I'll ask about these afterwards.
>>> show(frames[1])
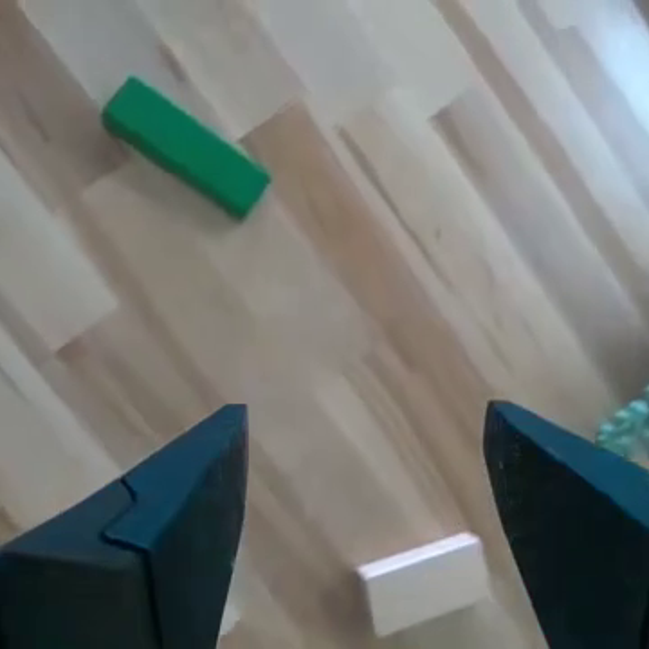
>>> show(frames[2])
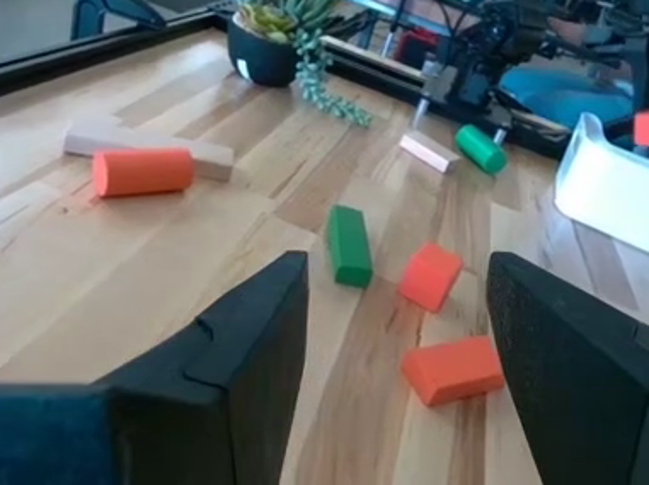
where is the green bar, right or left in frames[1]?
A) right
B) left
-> B)
